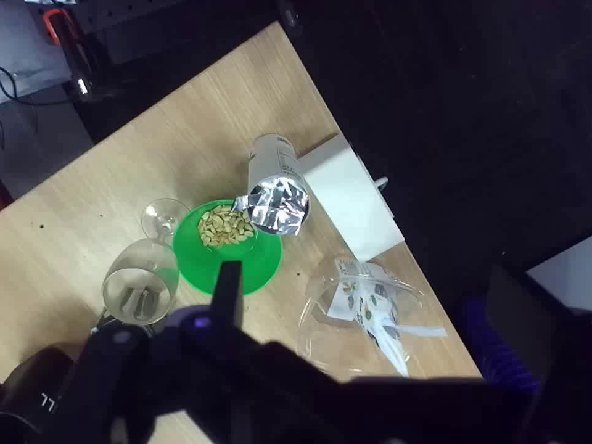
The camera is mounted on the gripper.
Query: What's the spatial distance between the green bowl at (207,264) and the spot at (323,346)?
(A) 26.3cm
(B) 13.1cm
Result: A
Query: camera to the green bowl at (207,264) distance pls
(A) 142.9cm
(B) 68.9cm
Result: B
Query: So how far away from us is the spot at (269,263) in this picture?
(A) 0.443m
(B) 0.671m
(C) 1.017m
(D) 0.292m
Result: B
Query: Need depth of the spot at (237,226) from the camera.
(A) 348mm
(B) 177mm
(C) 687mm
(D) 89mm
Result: C
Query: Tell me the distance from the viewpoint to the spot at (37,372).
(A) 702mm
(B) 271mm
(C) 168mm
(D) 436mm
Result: A
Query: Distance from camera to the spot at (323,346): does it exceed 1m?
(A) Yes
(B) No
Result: B
